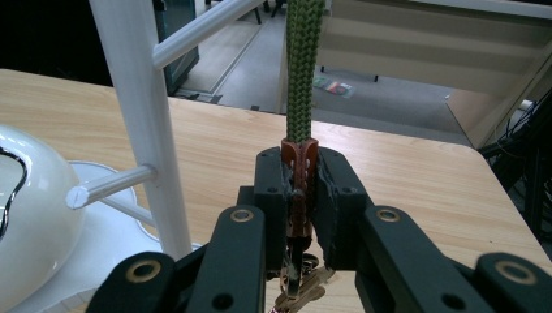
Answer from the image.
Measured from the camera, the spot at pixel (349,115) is 1.7m away.
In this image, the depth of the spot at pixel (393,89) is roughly 2.0m.
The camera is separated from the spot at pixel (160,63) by 0.1m.
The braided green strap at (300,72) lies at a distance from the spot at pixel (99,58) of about 1.5m.
